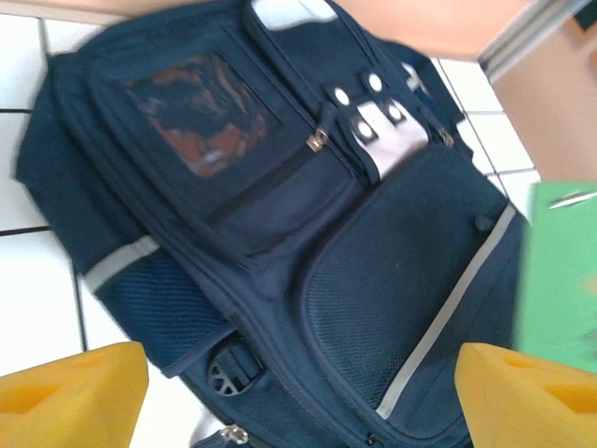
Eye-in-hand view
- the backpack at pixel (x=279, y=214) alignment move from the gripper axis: 1.3 centimeters to the left; 2.7 centimeters down.
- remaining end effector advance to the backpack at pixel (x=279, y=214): 14.8 centimeters.
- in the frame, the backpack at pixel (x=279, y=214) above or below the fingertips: Above.
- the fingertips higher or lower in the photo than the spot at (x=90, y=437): Higher.
